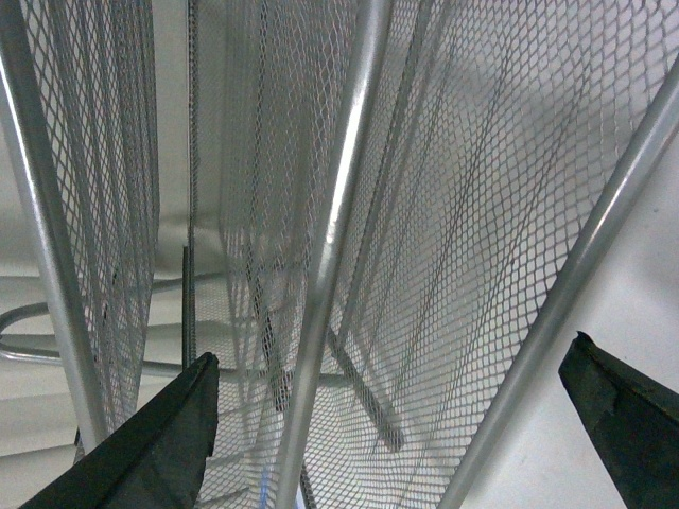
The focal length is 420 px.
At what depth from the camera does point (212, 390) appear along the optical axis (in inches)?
3.75

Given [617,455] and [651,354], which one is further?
[651,354]

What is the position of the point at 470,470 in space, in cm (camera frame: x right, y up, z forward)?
(4.0, -6.5, 12.9)

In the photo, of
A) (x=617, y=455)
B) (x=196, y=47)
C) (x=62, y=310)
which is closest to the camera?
(x=617, y=455)

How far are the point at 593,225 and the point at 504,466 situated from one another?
0.10 metres

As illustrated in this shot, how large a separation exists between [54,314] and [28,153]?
4.0cm

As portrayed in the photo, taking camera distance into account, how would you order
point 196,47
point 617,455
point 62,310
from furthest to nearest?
point 196,47, point 62,310, point 617,455

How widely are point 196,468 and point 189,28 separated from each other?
354mm

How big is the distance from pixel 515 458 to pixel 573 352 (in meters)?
0.07

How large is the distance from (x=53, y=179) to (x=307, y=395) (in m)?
0.08

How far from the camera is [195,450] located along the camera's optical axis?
0.281 ft

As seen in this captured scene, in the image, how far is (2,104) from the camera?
0.272ft

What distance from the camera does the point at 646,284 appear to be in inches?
4.46

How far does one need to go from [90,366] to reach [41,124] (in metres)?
0.07

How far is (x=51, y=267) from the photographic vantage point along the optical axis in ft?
0.33

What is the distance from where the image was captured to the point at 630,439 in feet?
0.27

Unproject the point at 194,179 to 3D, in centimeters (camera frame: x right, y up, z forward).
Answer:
(-14.6, 8.0, 42.4)

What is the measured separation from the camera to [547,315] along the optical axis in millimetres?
106

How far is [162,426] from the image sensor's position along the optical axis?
0.243 feet

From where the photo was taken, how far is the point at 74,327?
0.356ft

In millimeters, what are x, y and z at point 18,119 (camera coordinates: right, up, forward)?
(-65, 29, 85)

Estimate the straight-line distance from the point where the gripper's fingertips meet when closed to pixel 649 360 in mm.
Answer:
78

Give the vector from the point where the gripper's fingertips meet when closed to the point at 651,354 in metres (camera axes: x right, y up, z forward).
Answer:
(0.077, -0.003, 0.013)

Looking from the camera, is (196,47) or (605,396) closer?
(605,396)

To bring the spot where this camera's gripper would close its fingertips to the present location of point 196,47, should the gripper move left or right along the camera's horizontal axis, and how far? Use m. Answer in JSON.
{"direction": "left", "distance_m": 0.127}
